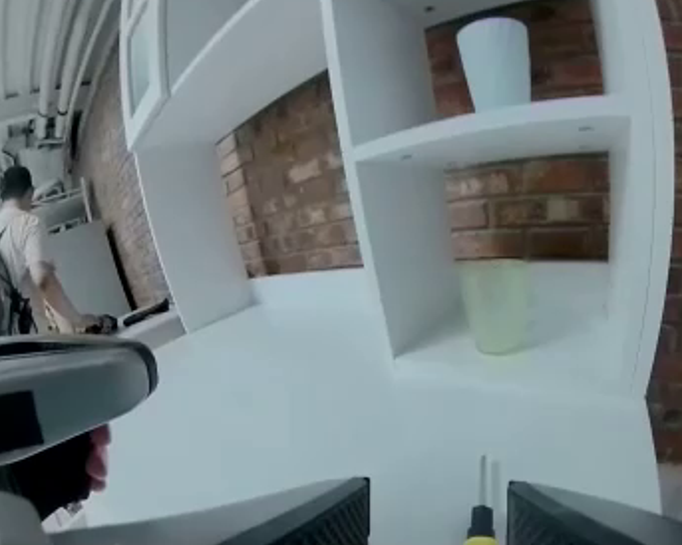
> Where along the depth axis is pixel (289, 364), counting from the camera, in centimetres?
Around 49.2 cm.
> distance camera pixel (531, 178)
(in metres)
About 0.468 m.
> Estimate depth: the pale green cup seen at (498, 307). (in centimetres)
It's about 28.5 cm away.
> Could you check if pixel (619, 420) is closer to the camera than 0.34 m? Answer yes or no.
yes
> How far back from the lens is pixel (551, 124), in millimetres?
I'd estimate 209 mm.
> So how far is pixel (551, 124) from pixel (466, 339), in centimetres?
Roughly 26.7 cm.
